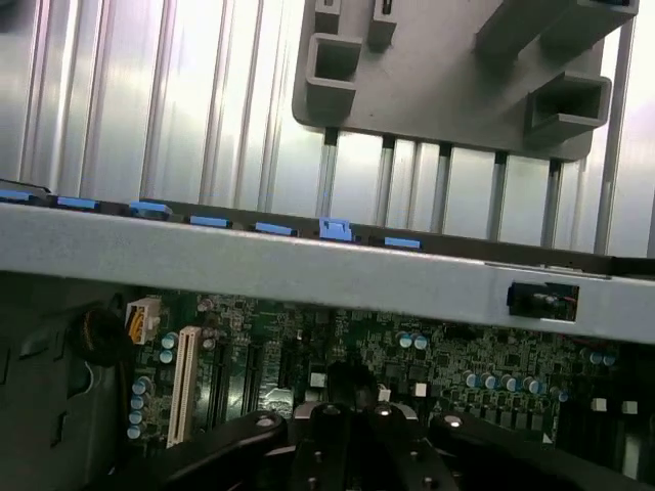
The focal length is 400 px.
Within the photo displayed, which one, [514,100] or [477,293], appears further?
[514,100]

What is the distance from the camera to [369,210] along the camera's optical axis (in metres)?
0.276

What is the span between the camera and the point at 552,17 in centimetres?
22.7

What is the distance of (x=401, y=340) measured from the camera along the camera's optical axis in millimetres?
250

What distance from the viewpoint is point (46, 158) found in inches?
10.39

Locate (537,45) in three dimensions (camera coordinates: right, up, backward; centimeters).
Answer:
(14.6, 14.1, -27.5)

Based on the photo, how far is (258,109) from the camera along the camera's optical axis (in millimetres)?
272

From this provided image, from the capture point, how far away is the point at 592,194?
0.931ft

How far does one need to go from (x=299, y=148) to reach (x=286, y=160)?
12mm

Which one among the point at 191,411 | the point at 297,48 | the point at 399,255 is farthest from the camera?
the point at 297,48

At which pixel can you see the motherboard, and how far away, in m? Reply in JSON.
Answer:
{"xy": [409, 337], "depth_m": 0.250}

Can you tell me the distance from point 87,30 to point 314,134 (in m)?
0.166

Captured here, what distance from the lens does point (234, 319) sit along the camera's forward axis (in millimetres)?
253

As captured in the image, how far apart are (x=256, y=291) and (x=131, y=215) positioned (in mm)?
50

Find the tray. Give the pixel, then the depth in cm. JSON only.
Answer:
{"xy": [439, 73], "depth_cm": 27.2}

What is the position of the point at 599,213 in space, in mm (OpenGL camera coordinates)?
(194, 26, -284)

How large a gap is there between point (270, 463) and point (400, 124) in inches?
9.13

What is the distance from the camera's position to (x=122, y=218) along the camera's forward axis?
0.102 m

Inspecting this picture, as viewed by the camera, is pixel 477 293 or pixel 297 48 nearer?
pixel 477 293
